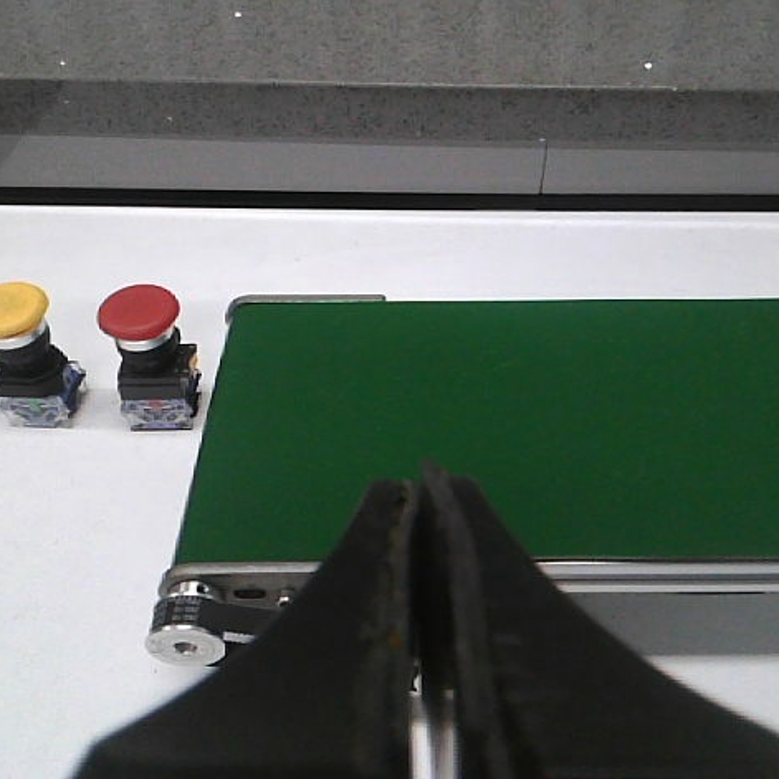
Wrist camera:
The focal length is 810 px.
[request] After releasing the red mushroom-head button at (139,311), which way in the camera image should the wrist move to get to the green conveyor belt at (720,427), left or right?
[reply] right
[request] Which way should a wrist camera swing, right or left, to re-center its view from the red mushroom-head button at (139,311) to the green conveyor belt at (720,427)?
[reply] right
